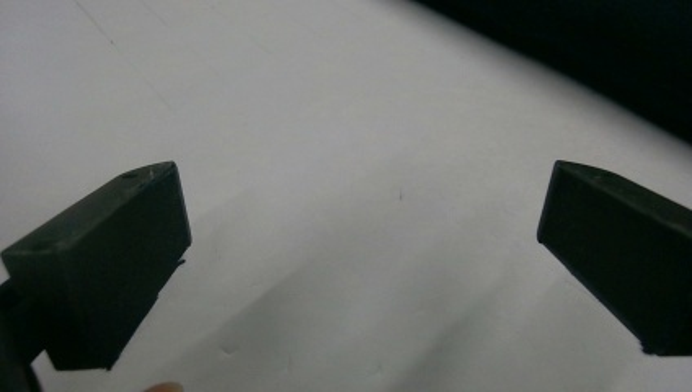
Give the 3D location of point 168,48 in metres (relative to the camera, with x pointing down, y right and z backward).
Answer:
(-0.078, -0.093, -0.186)

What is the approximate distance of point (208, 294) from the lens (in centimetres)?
11.1

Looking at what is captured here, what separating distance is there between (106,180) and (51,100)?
64 mm

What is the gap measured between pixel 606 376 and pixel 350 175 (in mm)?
101

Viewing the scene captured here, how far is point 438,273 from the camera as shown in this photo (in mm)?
116

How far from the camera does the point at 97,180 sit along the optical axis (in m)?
0.14

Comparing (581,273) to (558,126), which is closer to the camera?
(581,273)

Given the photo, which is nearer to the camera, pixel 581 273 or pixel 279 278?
pixel 581 273

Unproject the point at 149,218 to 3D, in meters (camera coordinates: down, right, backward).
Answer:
(0.004, -0.037, -0.067)

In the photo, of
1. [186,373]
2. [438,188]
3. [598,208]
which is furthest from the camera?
[438,188]

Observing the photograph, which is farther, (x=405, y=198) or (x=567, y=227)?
(x=405, y=198)

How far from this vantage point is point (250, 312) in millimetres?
108

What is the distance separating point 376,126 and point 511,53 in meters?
0.10

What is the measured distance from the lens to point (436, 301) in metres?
0.11

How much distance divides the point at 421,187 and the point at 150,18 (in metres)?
0.18

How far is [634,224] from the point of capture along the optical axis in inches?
2.24

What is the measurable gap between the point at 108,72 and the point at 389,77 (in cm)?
13.9

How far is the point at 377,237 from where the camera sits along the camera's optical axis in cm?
12.3

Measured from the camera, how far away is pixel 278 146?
0.483 feet

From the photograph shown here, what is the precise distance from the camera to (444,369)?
0.10 m

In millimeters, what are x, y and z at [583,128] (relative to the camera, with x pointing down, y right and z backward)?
(-30, 107, -157)

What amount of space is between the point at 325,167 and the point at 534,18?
0.548 feet

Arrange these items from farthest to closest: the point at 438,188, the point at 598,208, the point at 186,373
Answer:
the point at 438,188 → the point at 186,373 → the point at 598,208
